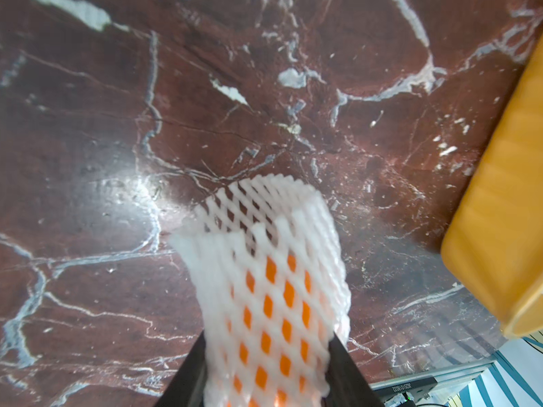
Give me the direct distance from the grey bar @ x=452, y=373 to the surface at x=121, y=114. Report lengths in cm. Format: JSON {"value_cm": 66.4}
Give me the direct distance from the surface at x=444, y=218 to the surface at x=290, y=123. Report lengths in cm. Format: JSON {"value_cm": 15.7}
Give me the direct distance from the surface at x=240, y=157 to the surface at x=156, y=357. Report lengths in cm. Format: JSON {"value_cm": 15.5}
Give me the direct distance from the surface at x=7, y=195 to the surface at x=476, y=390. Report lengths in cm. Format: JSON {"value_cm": 84.4}
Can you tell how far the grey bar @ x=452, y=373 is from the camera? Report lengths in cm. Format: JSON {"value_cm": 46.3}
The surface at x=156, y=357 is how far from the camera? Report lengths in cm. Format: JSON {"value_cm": 16.5}
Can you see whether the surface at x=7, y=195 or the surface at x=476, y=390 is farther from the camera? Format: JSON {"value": "surface at x=476, y=390"}
